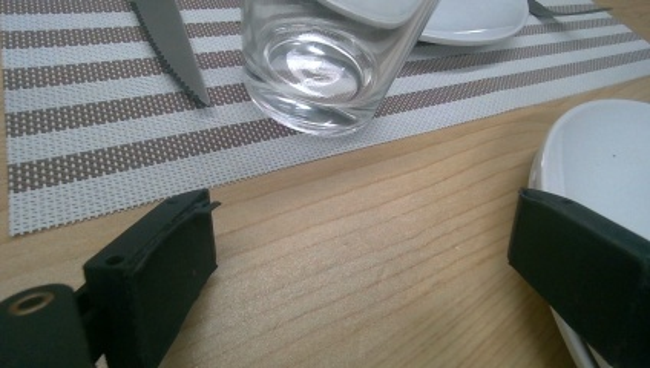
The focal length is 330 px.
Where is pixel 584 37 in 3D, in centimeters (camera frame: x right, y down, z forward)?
(21.4, -12.0, 27.1)

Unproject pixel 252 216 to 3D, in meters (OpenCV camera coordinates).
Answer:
(-0.025, 0.012, 0.113)

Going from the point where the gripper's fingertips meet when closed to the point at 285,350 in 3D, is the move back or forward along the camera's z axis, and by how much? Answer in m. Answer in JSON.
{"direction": "back", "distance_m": 0.019}

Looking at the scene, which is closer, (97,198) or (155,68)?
(97,198)

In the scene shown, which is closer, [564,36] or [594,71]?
[594,71]

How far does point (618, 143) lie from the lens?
0.165 metres

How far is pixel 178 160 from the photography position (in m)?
0.118

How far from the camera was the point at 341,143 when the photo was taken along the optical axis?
0.465 ft

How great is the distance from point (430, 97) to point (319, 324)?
0.129 meters

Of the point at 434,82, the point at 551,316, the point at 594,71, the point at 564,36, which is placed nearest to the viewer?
the point at 551,316

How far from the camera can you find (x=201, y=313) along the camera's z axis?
9.4 centimetres

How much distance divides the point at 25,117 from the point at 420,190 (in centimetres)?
14.7

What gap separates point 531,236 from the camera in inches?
3.41

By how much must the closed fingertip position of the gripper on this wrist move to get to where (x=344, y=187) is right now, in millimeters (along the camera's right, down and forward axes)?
(-3, -5, 17)

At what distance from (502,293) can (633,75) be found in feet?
0.814

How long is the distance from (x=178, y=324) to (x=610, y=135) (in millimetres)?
204

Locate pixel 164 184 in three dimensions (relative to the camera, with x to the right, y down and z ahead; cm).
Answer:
(-5.4, 0.1, 11.2)

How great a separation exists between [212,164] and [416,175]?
0.083m

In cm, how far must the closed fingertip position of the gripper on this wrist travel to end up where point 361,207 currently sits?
1.4

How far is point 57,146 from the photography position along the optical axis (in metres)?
0.110

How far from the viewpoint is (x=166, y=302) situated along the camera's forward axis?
65 mm

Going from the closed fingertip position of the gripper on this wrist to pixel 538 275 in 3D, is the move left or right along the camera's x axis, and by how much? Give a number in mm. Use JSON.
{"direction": "right", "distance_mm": 44}

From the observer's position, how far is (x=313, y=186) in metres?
0.126

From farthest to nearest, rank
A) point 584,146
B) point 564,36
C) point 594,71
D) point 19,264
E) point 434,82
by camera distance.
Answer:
point 564,36
point 594,71
point 434,82
point 584,146
point 19,264

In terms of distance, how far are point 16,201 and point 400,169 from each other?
0.132 metres

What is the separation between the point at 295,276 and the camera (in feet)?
0.347

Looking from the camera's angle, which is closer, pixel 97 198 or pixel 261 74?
pixel 97 198
